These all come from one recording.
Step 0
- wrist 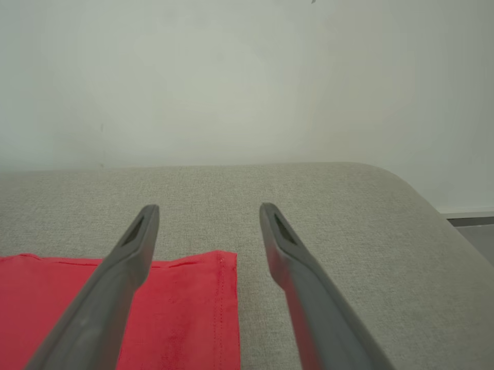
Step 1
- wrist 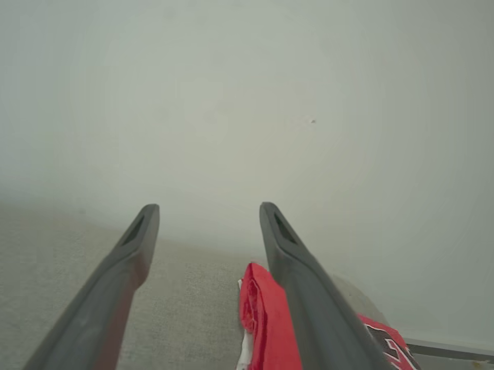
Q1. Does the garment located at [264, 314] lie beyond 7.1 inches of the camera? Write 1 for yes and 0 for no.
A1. 1

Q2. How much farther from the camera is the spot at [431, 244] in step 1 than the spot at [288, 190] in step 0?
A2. 9.3 inches

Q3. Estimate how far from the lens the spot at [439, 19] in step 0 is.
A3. 18.3 inches

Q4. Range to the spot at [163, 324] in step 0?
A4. 6.9 inches

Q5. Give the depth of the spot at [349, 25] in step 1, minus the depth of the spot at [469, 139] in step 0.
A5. -7.5 inches

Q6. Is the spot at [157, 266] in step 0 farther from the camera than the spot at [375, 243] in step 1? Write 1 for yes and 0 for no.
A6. 0

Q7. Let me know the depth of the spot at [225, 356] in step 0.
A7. 6.4 inches

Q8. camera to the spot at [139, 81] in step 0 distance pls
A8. 17.5 inches

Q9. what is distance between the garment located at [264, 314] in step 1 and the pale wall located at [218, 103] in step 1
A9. 13.6 inches

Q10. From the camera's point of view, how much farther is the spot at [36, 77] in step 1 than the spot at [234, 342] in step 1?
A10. 6.5 inches

